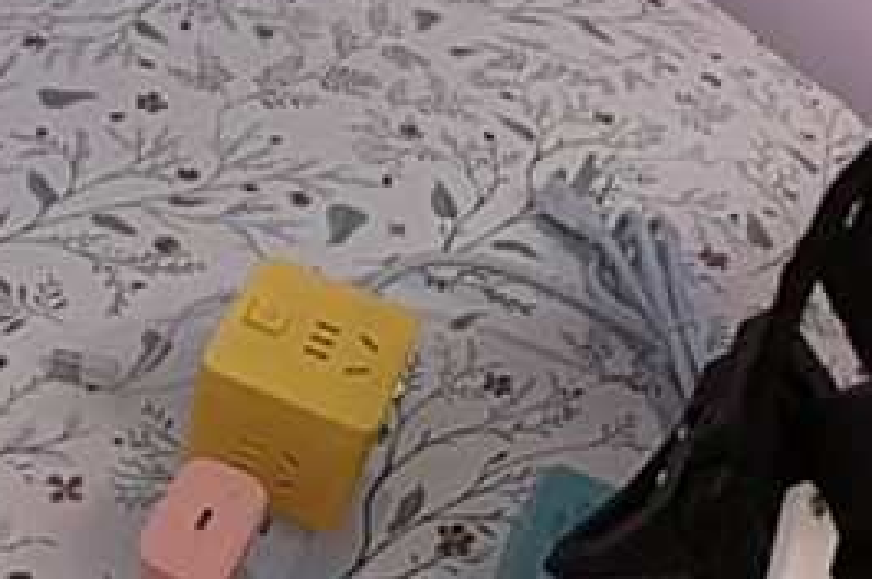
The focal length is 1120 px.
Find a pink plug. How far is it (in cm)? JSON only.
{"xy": [205, 524], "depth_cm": 31.5}
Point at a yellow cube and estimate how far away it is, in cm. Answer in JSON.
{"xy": [307, 360], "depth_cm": 35.0}
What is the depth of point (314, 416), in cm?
33.6
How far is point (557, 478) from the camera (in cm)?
40.6
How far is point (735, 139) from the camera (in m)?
0.691
